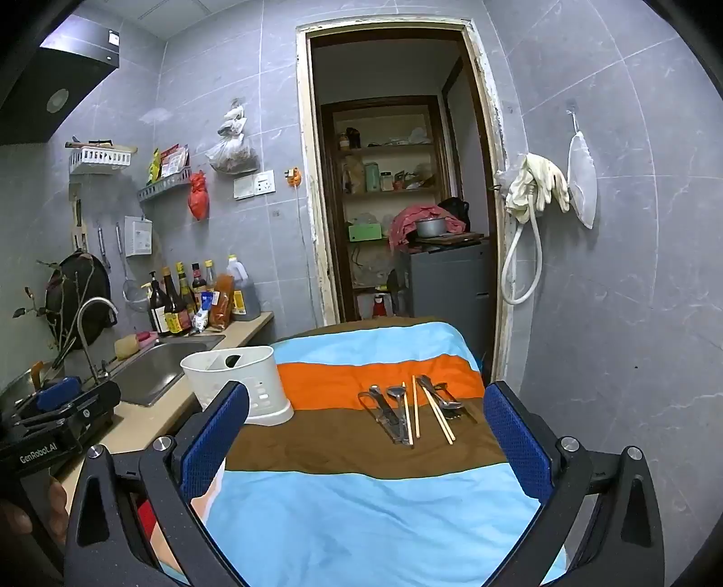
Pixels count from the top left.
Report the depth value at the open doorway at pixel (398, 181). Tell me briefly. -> Close to 84.9 inches.
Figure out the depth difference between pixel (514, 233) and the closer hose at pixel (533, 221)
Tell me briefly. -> About 6.7 inches further away.
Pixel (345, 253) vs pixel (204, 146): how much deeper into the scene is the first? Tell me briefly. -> Close to 53.6 inches.
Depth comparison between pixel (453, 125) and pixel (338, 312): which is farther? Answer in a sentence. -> Pixel (453, 125) sits farther back.
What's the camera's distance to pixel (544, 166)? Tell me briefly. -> 25.7 inches.
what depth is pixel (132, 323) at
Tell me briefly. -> About 32.3 inches.
